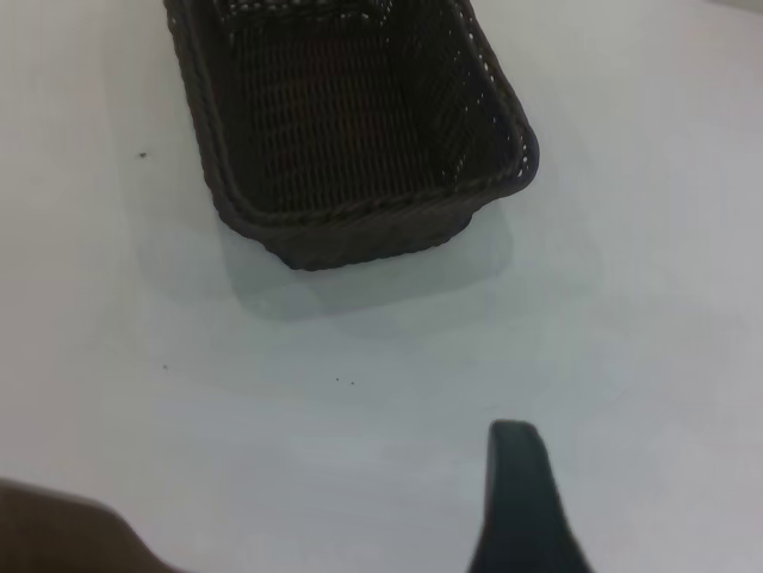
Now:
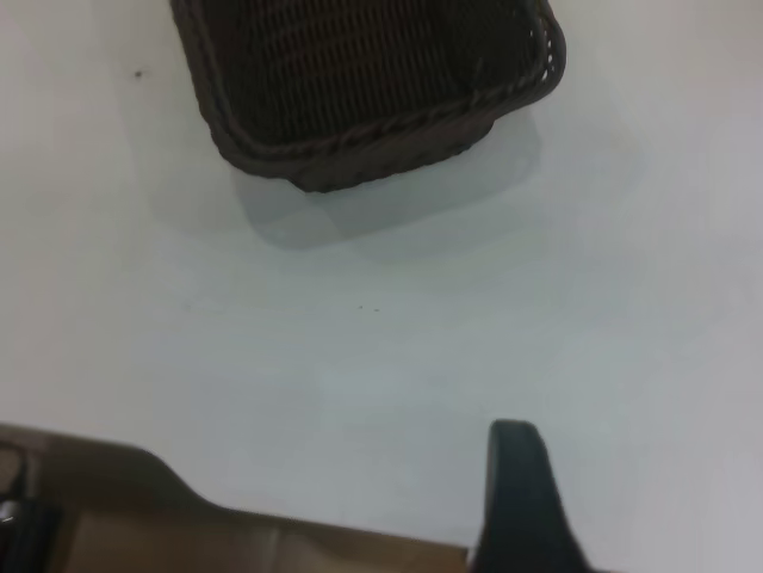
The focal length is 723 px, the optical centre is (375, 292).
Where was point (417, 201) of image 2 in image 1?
[397, 285]
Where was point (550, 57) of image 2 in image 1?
[525, 159]
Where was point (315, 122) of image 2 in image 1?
[306, 208]
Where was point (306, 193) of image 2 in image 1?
[293, 271]
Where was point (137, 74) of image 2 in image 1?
[142, 155]
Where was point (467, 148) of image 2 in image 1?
[446, 240]
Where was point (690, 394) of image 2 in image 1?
[653, 484]
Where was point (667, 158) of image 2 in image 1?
[629, 264]
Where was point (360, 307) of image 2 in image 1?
[337, 380]
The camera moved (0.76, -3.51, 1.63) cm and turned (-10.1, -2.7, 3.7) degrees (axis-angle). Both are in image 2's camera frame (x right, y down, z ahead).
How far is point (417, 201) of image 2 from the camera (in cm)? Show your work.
Match in image 1: (397, 285)
Lens distortion: small
Without the rotation = (397, 285) rotated by (10.1, 2.7, -3.7) degrees = (427, 153)
Disparity in y = 153 - 201 = -48 px
Pixels from centre = 153 - 292 = -139 px
Depth = (focal length * move down - pixels from centre * move ahead) / disparity = (723 * (-3.51) - (-139) * 1.63) / (-48) = (-2537.73 - (-226.57)) / (-48) = -2311.16 / (-48) = 48.1 cm
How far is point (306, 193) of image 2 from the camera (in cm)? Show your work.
Match in image 1: (293, 271)
Lens distortion: small
Without the rotation = (293, 271) rotated by (10.1, 2.7, -3.7) degrees = (321, 146)
Disparity in y = 146 - 193 = -47 px
Pixels from centre = 146 - 292 = -146 px
Depth = (focal length * move down - pixels from centre * move ahead) / disparity = (723 * (-3.51) - (-146) * 1.63) / (-47) = (-2537.73 - (-237.98)) / (-47) = -2299.75 / (-47) = 48.9 cm
